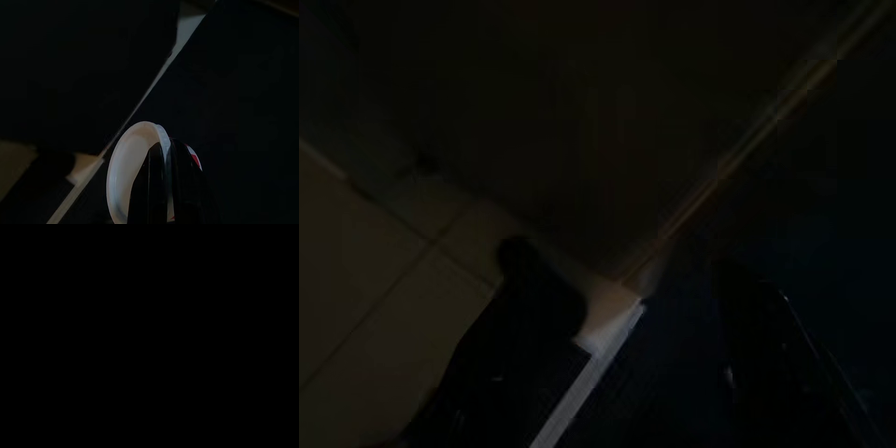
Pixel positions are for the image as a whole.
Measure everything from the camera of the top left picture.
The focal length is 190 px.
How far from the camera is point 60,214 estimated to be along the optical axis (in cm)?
64.4

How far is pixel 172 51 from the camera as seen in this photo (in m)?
0.731

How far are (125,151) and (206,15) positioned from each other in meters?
0.823

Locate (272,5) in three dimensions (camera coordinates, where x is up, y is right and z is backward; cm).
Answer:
(46.0, 52.7, -81.2)

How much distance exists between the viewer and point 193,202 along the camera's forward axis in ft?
0.217

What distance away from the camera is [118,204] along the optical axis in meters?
0.138

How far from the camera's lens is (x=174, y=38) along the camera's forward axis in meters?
0.703

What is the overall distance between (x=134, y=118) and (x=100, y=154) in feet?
0.580

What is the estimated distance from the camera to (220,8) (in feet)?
2.640

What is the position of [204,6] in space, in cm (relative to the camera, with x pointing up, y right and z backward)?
(45.3, 23.6, -80.8)

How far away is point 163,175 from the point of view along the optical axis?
80 millimetres

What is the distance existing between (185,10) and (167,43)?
0.770ft

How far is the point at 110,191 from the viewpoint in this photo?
0.478 ft

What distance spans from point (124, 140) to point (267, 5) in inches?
38.19

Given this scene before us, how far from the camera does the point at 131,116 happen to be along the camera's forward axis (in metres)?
0.705

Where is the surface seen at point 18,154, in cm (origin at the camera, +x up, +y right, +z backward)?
(-16.7, -51.5, -75.3)

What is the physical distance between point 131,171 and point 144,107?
1.909ft

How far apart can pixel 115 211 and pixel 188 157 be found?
8.0cm
